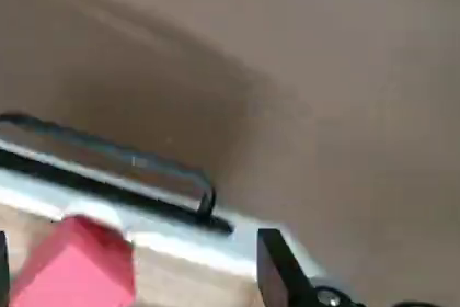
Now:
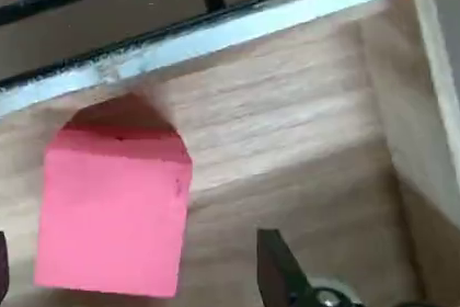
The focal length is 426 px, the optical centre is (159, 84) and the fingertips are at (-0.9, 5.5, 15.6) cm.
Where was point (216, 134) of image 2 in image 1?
[152, 268]
